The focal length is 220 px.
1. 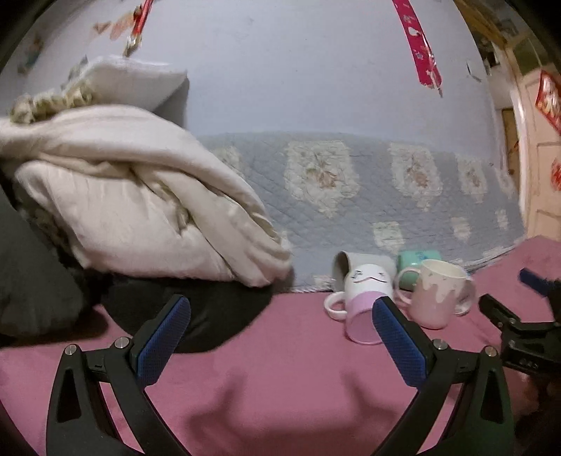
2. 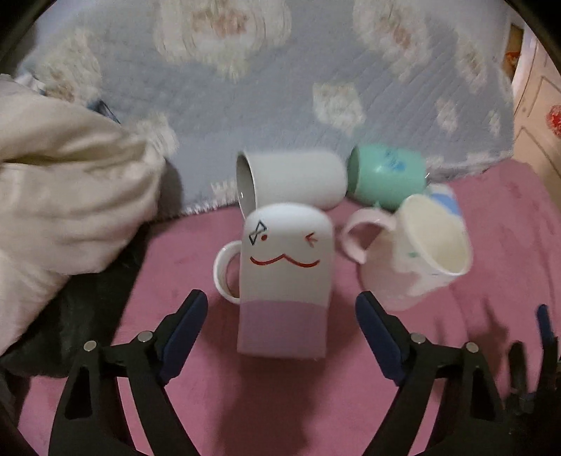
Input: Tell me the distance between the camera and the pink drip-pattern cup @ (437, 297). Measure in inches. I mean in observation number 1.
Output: 9.3 in
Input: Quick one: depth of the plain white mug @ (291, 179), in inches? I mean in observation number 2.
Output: 7.8 in
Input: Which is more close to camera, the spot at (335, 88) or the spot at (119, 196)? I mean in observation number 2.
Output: the spot at (119, 196)
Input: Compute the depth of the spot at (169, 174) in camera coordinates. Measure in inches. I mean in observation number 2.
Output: 10.2 in
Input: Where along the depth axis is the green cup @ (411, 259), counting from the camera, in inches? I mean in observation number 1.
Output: 14.8 in
